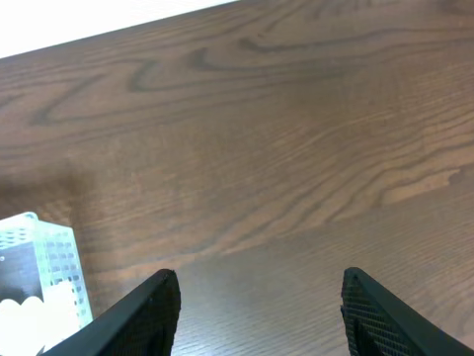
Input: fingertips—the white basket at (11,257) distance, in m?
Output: 0.43
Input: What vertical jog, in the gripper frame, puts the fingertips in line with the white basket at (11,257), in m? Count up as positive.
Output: -0.19
